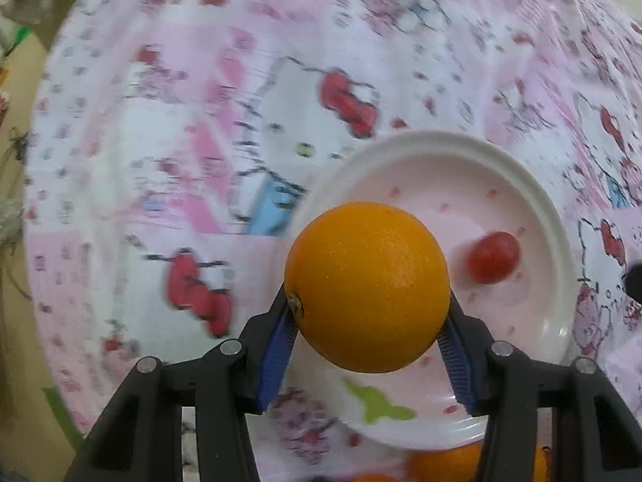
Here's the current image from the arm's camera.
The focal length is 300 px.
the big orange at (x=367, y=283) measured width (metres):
0.05
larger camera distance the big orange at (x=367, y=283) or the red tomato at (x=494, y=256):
red tomato
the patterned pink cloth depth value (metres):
0.19
